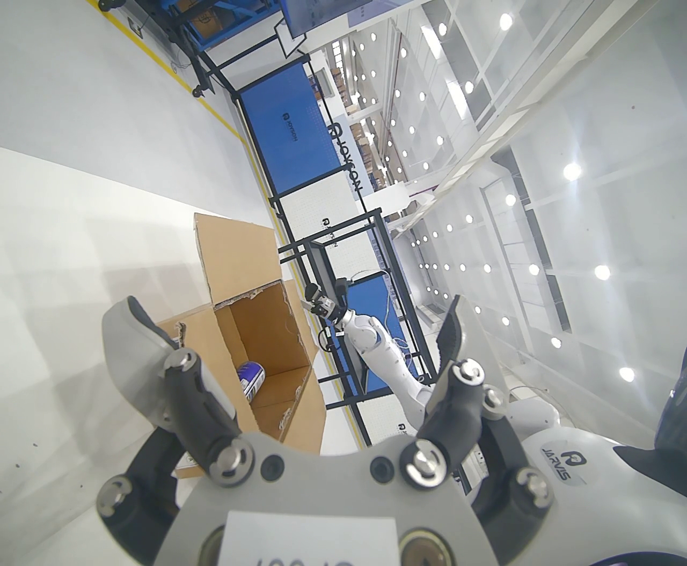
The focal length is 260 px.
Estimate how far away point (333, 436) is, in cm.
268.9
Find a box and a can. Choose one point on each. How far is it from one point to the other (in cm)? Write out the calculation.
Box: at (252, 321), depth ≈ 64.5 cm
Can: at (250, 377), depth ≈ 53.0 cm
Offset in the image plane ≈ 10.4 cm
Depth offset = 64.5 − 53.0 = 11.5 cm
Total distance = √(offset in the image plane² + depth offset²) = √(10.4² + 11.5²) = 15.5 cm
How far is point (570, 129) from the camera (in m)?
3.472
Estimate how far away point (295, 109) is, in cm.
320.0
